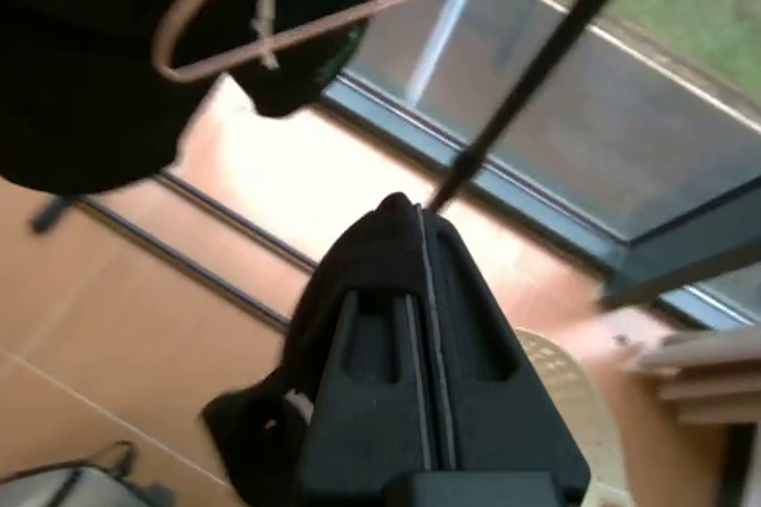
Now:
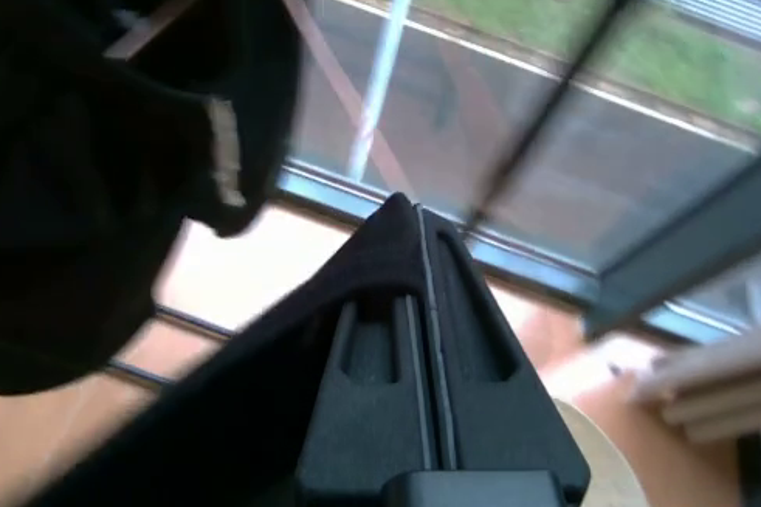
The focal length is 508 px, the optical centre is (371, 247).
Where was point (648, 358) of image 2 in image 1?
[657, 334]
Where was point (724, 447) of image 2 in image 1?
[714, 432]
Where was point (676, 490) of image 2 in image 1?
[656, 466]
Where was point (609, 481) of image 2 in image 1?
[591, 434]
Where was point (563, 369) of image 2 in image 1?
[571, 331]
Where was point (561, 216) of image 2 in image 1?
[603, 175]
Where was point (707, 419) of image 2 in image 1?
[704, 404]
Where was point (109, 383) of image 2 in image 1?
[131, 249]
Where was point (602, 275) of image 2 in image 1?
[631, 243]
